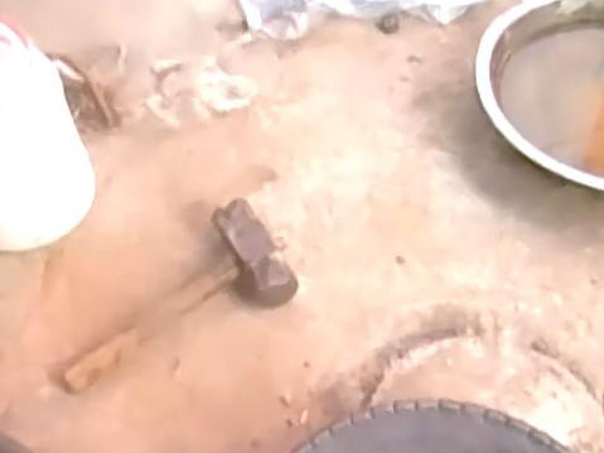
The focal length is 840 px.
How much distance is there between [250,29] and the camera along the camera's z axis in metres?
1.355

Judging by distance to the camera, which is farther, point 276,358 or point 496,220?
point 496,220

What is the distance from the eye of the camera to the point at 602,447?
3.046 ft

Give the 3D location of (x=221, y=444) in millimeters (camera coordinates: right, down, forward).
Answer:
(-90, 242, 953)

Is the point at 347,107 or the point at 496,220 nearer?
the point at 496,220

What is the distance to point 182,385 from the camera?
3.250 feet

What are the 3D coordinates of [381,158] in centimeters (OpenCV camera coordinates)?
(11.3, -9.7, 119.2)

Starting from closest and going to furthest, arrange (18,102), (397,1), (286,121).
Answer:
(18,102)
(286,121)
(397,1)

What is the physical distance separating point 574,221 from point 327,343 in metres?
0.381

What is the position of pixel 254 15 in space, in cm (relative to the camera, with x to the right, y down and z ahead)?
(-7.9, -34.9, 138.0)

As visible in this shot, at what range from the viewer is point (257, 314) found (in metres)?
1.012

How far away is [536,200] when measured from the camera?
3.735ft

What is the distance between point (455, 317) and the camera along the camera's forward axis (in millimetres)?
1020

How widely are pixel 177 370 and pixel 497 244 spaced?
0.440 m

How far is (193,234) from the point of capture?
106.5 cm

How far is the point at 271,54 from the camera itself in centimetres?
132.2

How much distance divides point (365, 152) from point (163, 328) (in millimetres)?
392

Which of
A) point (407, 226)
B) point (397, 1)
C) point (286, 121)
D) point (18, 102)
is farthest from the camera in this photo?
point (397, 1)

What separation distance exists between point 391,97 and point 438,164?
5.70 inches

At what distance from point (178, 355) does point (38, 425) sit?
0.566ft

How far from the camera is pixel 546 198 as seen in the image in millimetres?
1139

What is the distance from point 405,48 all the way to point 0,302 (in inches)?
27.76

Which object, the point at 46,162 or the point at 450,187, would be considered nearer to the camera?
the point at 46,162
